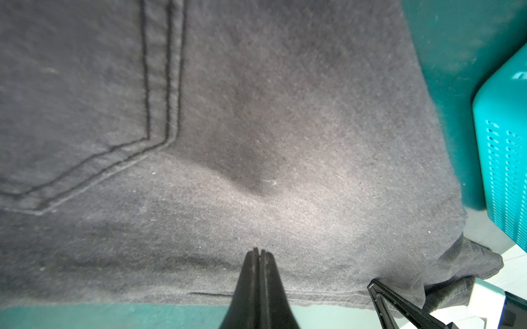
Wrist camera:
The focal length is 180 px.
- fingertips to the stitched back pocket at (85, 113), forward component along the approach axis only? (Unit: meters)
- 0.008 meters
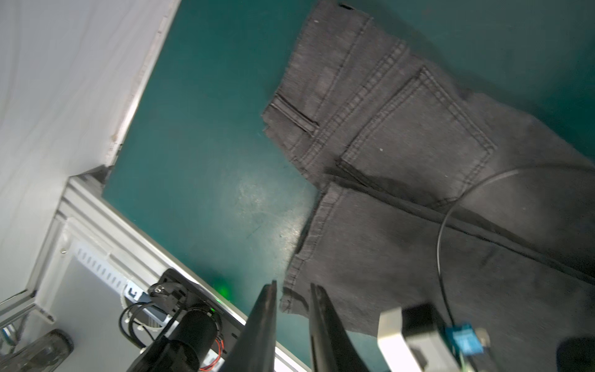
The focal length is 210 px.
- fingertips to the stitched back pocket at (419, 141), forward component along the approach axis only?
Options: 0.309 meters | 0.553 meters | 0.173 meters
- 0.173 meters
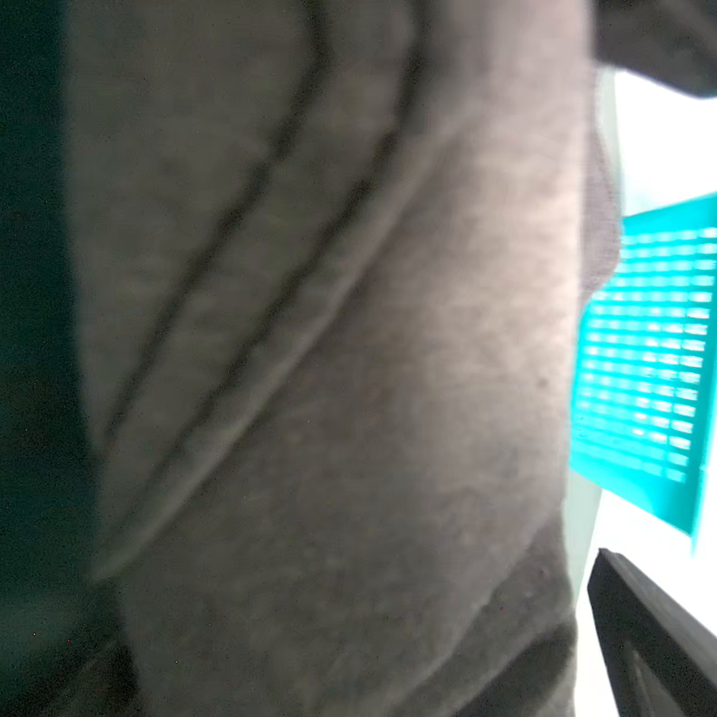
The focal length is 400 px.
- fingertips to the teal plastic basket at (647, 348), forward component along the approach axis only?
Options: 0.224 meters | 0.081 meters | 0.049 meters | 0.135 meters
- 0.224 meters
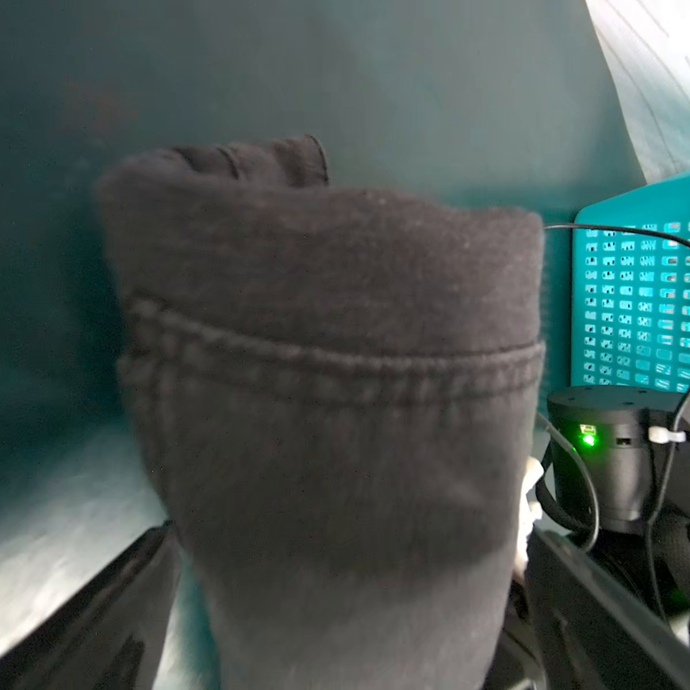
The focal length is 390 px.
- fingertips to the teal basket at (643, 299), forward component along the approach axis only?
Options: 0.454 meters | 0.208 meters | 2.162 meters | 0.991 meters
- 0.208 meters
